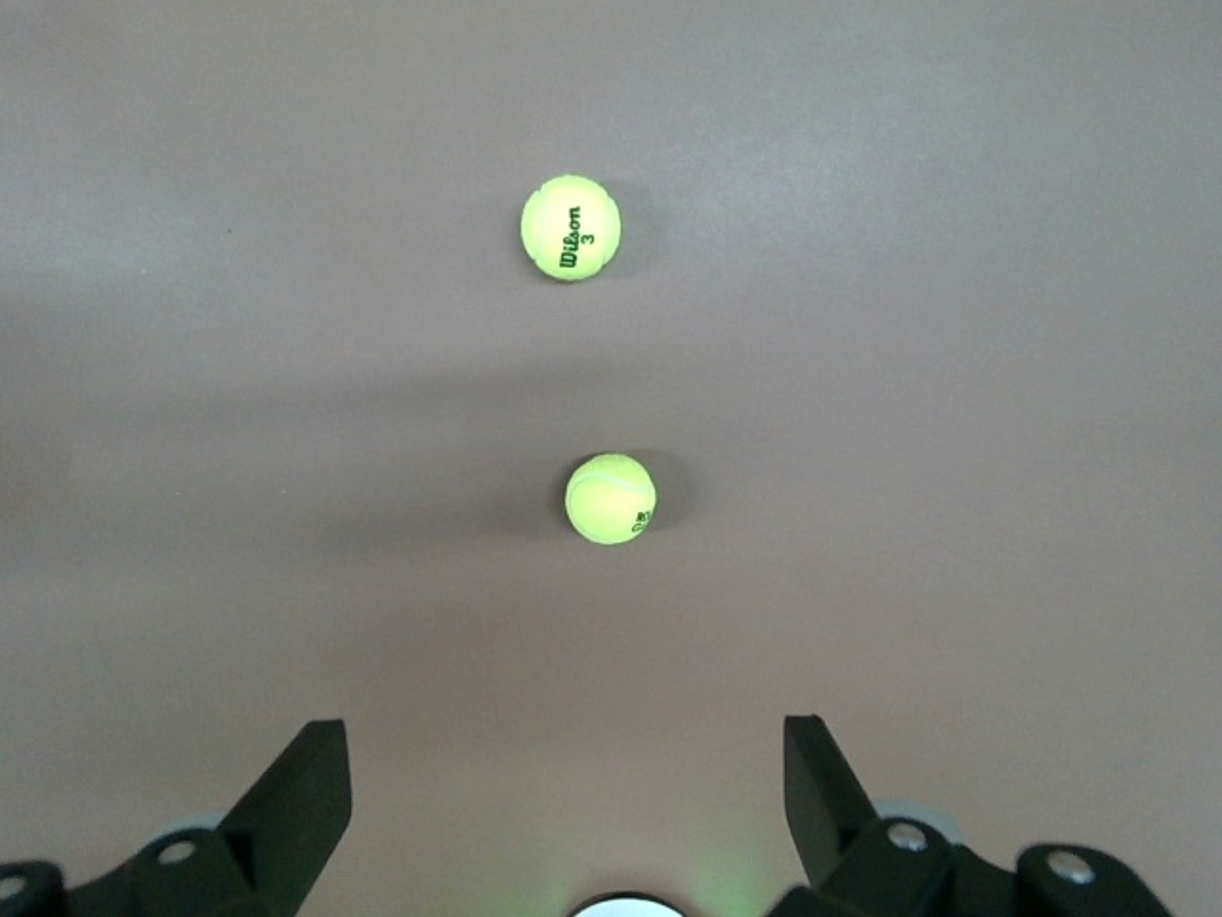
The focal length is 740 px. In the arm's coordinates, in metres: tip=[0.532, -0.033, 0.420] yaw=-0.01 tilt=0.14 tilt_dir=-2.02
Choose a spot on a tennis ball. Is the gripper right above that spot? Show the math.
Tennis ball: pixel (569, 218)
Where the gripper would land: (628, 406)
Gap right in the image ≈ -0.035 m
Gap up in the image ≈ 0.136 m
Image right, in the arm's axes = (cos(yaw), sin(yaw)) = (cos(-0.01), sin(-0.01)) = (1.000, -0.010)
Image up, in the arm's axes = (-sin(yaw), cos(yaw)) = (0.010, 1.000)
Move = gap right · image right + gap up · image up = -0.035 · (1.000, -0.010) + 0.136 · (0.010, 1.000) = (-0.034, 0.136) m
New position = tip + move = (0.532, -0.033) + (-0.034, 0.136) = (0.498, 0.103) m
Distance to move = √((-0.034)² + 0.136²) = 0.140 m
Lined up (within 0.02 m)? 0.140 ≥ 0.02, so no
